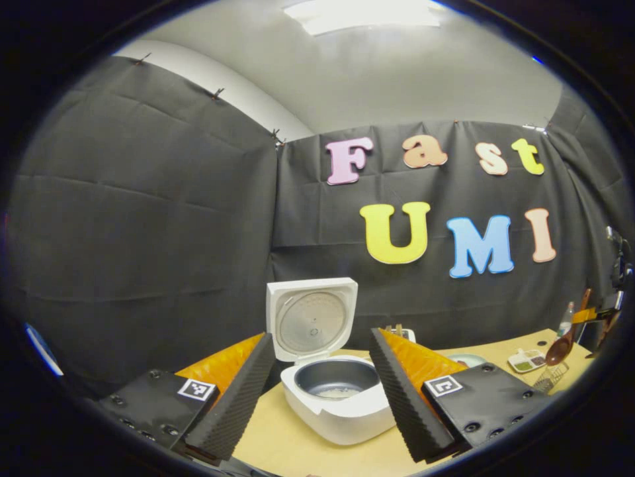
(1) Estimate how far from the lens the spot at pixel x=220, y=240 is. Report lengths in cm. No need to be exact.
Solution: The spot at pixel x=220, y=240 has a depth from the camera of 92 centimeters.
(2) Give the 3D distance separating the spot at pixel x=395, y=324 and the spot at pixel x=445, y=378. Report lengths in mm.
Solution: The real-world distance between the spot at pixel x=395, y=324 and the spot at pixel x=445, y=378 is approximately 960 millimeters.
